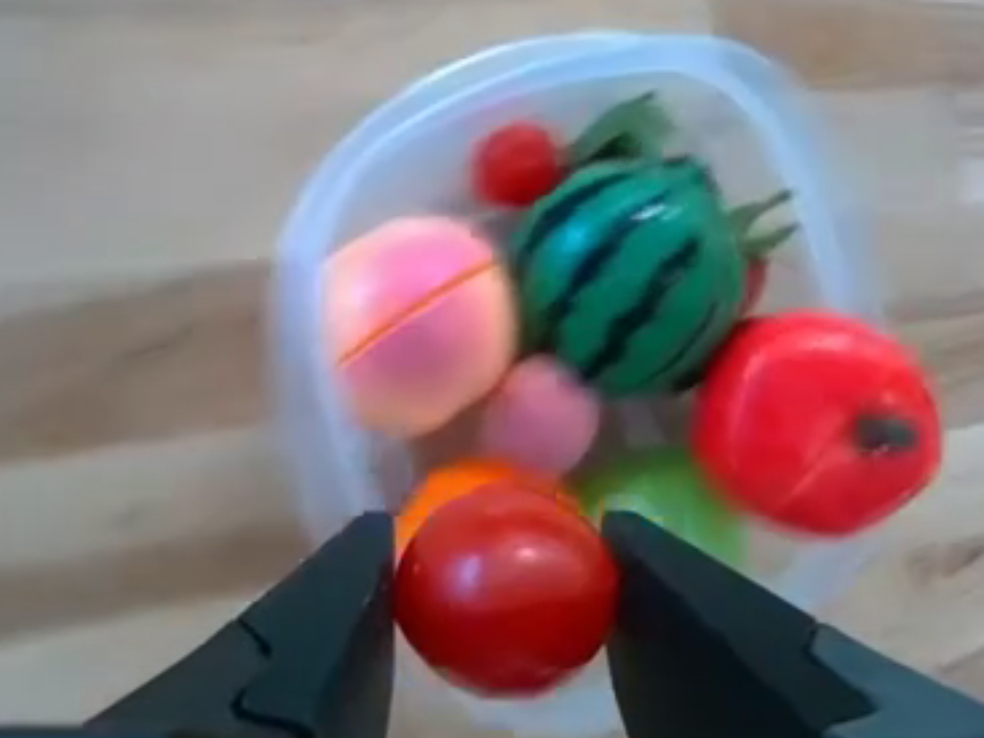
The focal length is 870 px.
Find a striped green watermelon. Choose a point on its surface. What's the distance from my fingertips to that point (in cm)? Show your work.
Where the fingertips would meet: at (515, 558), depth: about 11.0 cm
Striped green watermelon: at (624, 271), depth: about 20.9 cm
Ahead = object depth - fingertip depth = 20.9 - 11.0 = 9.9 cm
Right of the fingertips: about 3.6 cm
Down from the fingertips: about -5.2 cm
Straight-line distance = sqrt(ahead^2 + right^2 + down^2) = sqrt(9.9^2 + 3.6^2 + (-5.2)^2) = 11.7 cm
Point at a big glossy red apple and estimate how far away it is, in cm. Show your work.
Location: (816, 421)
Edges: (709, 369), (931, 480)
Apparent span = sqrt((931 - 709)^2 + (480 - 369)^2) = 248 px
Real span: about 5.8 cm
Depth = focal length * real span / apparent span = 870 * 5.8 / 248 = 20.3 cm
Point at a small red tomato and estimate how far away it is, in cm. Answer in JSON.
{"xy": [504, 594], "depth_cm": 9.2}
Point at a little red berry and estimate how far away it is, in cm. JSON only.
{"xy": [514, 164], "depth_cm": 23.9}
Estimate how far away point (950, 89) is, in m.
0.334
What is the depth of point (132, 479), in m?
0.224
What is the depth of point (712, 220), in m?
0.214
